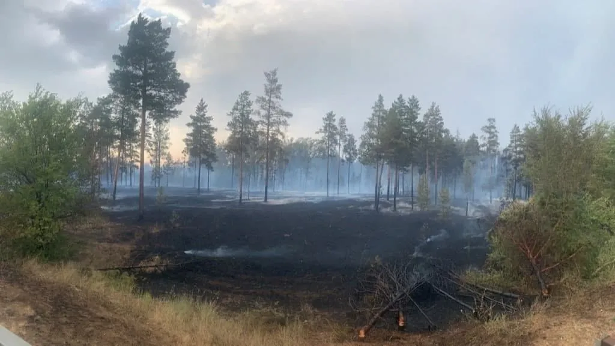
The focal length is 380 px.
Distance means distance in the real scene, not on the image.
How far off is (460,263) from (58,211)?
19701 millimetres

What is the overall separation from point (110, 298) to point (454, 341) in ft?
27.9

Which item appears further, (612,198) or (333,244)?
(333,244)

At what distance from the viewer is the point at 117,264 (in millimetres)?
18781

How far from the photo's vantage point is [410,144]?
1762 inches

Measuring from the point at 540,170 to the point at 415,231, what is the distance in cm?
1798

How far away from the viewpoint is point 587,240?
13.7 m

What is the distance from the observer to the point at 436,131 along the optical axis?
51.2m

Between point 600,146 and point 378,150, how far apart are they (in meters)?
27.6

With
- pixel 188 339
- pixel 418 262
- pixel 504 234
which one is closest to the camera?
pixel 188 339

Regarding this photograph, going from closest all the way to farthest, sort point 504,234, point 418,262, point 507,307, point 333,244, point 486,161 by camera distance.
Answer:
point 507,307
point 504,234
point 418,262
point 333,244
point 486,161

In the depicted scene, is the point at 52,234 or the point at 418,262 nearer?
the point at 52,234

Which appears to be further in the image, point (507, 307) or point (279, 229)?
point (279, 229)

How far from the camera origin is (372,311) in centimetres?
1157

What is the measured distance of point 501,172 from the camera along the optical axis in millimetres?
65562

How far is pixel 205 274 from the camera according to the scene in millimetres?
18594

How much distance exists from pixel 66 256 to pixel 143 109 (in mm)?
17610

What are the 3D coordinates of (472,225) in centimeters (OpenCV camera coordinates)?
(1606, 513, 3709)

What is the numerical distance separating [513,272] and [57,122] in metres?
18.9

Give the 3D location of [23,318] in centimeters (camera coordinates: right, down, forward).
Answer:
(-518, 266, 697)

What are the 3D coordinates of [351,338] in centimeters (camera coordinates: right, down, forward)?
(115, 439, 1012)

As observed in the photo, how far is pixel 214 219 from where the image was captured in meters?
33.0

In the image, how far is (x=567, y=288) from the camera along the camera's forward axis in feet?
41.0
